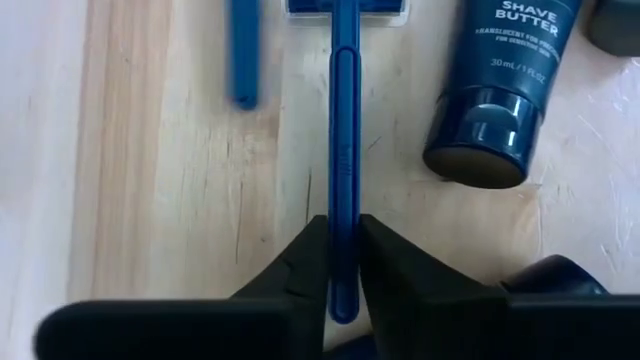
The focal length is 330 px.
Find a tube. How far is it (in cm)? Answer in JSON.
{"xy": [514, 34], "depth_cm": 9.1}
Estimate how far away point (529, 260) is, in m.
0.10
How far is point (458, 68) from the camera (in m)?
0.10
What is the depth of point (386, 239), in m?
0.09
